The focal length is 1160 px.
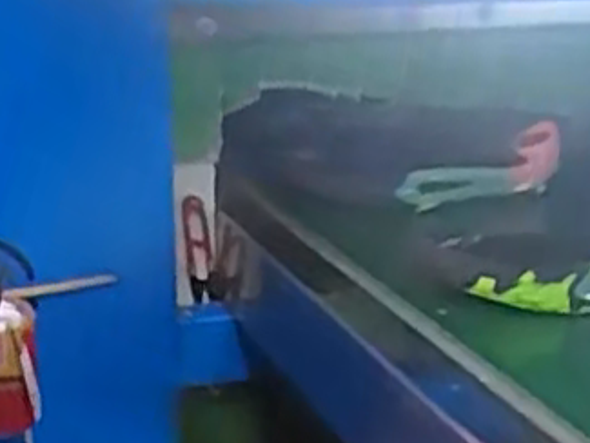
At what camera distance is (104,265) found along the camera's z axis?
0.936 metres

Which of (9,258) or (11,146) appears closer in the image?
(9,258)

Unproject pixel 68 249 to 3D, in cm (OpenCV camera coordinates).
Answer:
(-19.0, 2.4, 96.6)

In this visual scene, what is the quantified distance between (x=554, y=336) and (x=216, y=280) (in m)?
0.308

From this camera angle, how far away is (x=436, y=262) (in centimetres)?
76.1

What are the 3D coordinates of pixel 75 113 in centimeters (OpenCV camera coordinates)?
(-17.0, -8.4, 90.1)

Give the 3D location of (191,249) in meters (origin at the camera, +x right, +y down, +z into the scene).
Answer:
(-0.084, 0.023, 0.938)

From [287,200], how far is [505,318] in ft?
0.793

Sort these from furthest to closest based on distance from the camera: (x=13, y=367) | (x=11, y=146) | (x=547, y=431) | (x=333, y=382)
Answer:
(x=11, y=146) > (x=13, y=367) > (x=333, y=382) > (x=547, y=431)

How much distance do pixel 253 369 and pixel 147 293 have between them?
0.105 metres

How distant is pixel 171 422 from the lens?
0.972 metres

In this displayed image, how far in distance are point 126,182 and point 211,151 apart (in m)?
0.095

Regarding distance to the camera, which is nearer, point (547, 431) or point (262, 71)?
point (547, 431)

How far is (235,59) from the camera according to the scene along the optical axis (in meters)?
0.904

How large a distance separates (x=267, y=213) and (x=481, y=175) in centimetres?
17.9

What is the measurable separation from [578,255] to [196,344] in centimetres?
34.4

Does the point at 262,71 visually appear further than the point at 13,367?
Yes

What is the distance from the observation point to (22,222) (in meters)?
0.998

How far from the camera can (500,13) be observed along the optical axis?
101.4 centimetres

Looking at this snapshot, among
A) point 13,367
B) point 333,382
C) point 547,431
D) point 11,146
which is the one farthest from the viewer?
point 11,146

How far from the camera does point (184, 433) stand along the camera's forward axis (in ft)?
3.189

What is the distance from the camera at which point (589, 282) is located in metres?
0.693

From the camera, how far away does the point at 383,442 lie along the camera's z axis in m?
0.655
